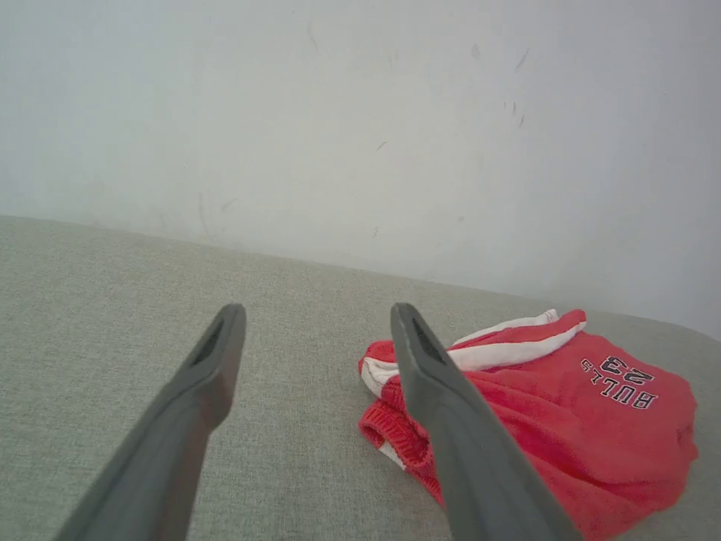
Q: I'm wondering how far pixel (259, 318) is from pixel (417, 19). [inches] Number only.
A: 15.8
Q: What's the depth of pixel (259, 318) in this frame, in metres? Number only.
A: 0.304
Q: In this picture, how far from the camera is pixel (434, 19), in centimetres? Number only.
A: 45.5
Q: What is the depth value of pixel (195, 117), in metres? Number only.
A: 0.479
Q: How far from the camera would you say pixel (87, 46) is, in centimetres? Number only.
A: 42.3
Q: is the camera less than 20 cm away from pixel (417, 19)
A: no
